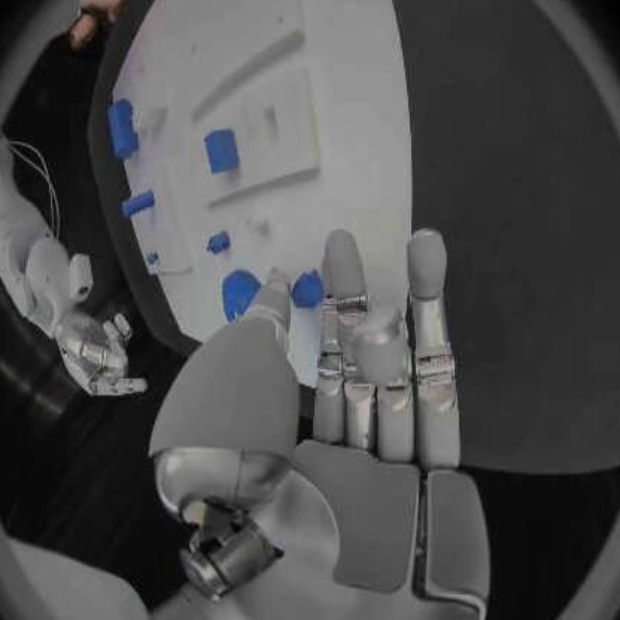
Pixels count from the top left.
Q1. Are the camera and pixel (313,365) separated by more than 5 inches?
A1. Yep.

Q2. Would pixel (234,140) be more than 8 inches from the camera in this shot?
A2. Nope.

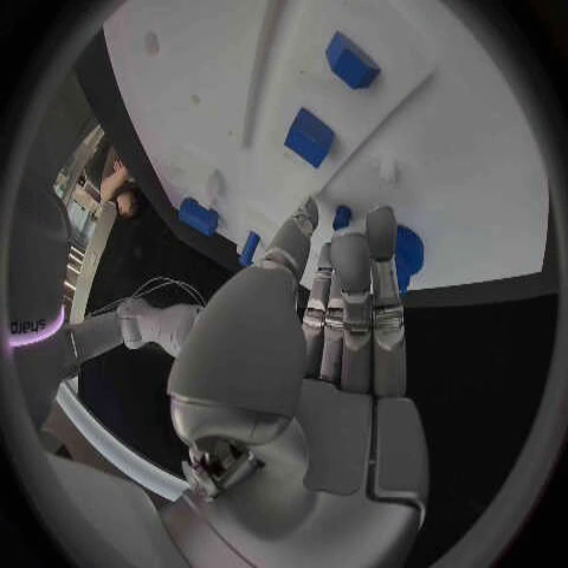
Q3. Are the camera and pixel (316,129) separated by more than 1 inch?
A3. Yep.

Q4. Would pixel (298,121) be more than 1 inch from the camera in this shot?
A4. Yep.

